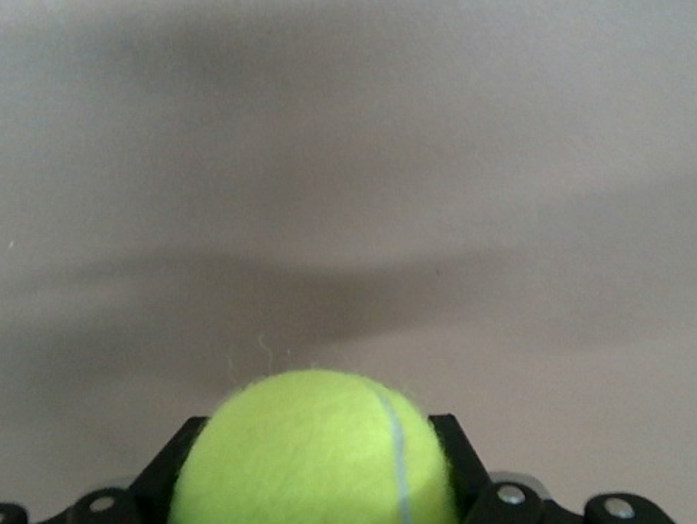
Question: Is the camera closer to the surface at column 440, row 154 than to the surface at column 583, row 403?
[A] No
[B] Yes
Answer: [B]

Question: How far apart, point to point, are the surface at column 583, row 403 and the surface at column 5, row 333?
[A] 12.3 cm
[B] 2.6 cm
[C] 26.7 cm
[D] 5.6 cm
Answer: [C]

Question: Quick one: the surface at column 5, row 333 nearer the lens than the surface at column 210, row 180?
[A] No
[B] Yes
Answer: [A]

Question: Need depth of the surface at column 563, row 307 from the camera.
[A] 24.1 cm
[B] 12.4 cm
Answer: [A]

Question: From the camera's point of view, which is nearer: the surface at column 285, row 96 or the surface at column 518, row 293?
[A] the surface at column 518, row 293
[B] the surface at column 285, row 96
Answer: [B]

